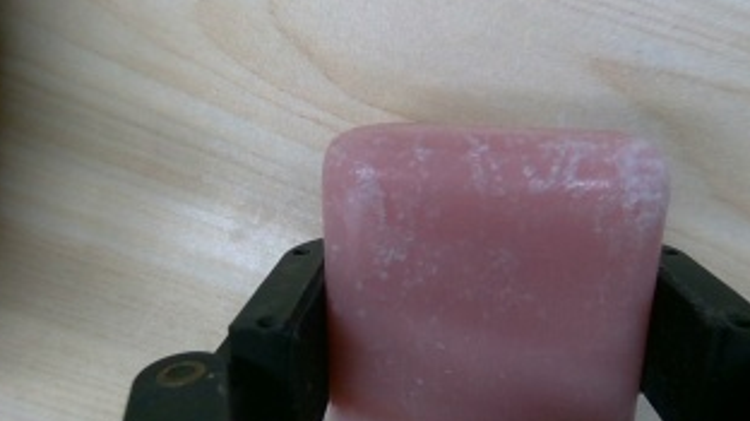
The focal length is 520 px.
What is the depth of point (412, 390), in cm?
8.0
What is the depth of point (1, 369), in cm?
12.7
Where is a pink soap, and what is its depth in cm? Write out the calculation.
Pixel: (493, 224)
Endpoints: (330, 328), (645, 328)
Span in pixels = 645 - 330 = 315 px
True span ≈ 4.8 cm
Depth = focal length × true span / span in pixels = 520 × 4.8 / 315 = 7.9 cm
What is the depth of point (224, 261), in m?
0.12
